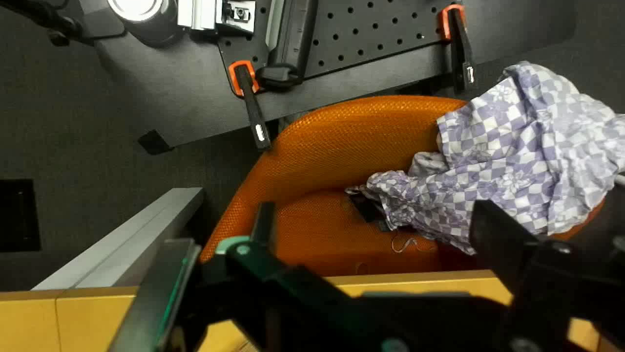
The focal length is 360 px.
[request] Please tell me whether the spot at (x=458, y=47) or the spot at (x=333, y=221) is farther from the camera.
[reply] That would be the spot at (x=333, y=221).
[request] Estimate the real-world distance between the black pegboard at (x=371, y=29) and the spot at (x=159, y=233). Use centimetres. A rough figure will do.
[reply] The distance is about 67 cm.
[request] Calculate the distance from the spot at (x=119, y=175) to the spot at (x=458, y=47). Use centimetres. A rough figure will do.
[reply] I get 124 cm.
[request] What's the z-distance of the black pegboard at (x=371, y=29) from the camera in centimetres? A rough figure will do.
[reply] 45 cm.
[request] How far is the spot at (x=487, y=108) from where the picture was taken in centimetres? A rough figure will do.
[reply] That's 41 cm.
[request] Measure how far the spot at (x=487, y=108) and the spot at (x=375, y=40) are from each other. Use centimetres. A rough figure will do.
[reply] My estimate is 16 cm.
